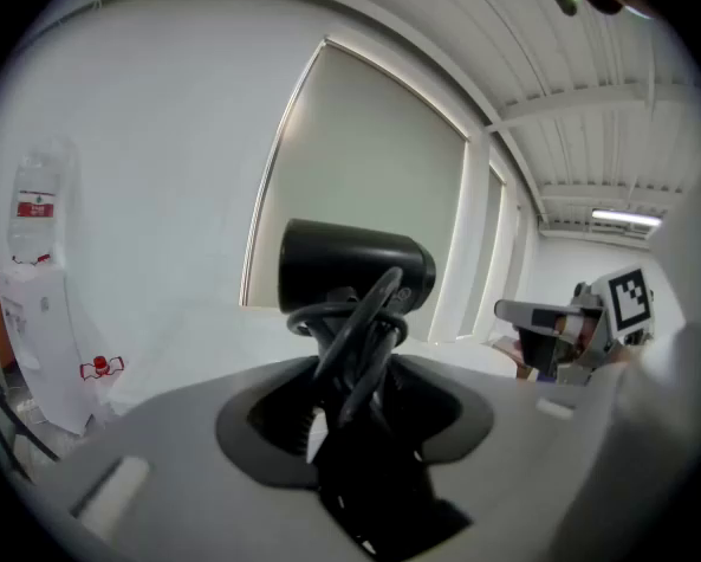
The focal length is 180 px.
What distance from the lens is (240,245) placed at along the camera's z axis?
0.62 m

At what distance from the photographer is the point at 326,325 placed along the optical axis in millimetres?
89

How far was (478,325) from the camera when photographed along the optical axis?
6.216 ft

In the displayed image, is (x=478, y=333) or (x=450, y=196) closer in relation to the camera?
(x=450, y=196)

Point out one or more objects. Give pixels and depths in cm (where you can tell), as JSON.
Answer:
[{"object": "hair dryer", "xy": [352, 266], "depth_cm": 10.7}, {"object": "black cord", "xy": [368, 321]}]

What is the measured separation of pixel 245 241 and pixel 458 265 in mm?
1526

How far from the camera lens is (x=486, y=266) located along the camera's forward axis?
1.76 m

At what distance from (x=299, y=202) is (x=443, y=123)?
1474 millimetres

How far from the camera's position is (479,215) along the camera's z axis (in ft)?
4.29

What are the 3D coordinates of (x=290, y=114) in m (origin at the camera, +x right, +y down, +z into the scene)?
(-0.308, -0.853, 0.674)

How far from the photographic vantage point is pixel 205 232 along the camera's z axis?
55.3cm

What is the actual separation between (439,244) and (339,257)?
1.45 m

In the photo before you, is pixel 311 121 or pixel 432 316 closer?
pixel 311 121

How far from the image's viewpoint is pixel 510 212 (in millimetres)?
1691

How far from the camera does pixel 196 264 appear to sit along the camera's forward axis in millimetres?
561

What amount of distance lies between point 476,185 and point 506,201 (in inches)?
37.03

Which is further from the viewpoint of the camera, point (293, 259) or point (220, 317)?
point (220, 317)

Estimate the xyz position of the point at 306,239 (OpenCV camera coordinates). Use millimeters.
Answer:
(-26, -24, 100)
